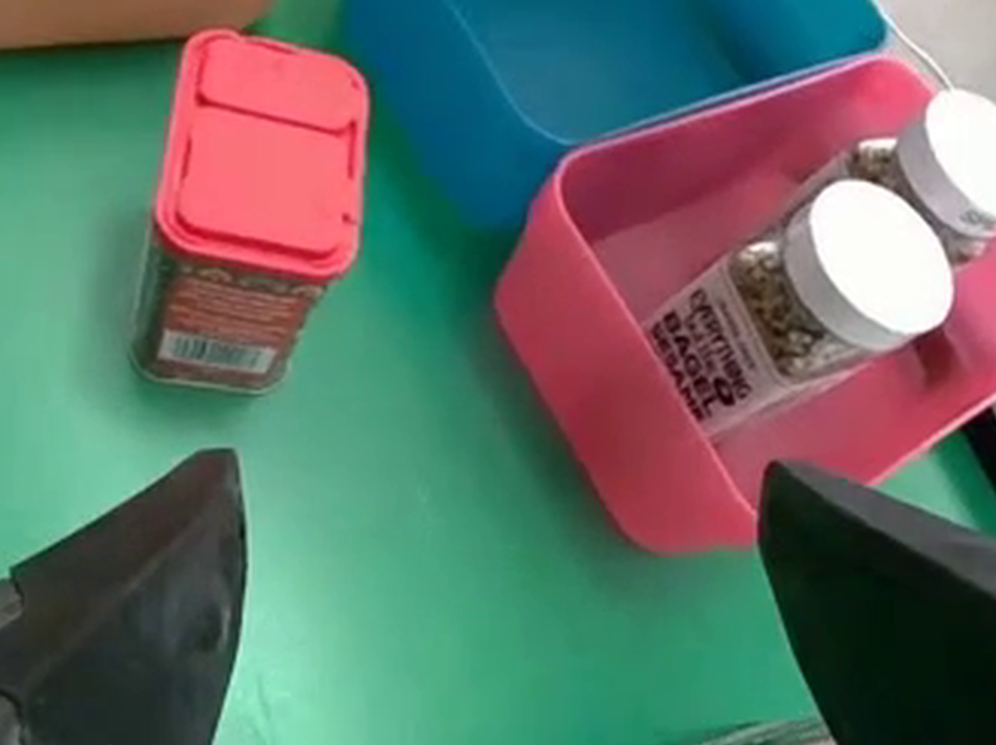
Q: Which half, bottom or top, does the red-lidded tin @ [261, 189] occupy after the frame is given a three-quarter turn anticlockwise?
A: top
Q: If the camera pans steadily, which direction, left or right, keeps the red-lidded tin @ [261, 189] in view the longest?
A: left
